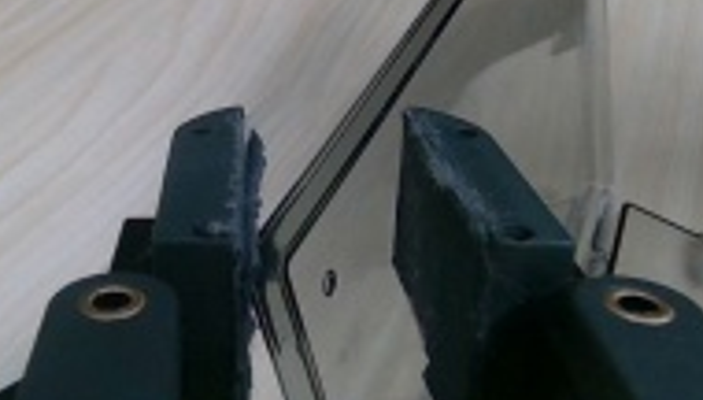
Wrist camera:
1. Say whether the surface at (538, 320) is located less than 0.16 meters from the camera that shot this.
Yes
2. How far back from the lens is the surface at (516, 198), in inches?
3.4 inches
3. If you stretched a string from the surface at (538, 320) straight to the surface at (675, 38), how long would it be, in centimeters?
41.9 centimeters
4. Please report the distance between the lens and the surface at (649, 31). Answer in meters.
0.451 meters
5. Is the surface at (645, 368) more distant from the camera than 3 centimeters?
Yes
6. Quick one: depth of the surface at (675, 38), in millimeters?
453 millimeters
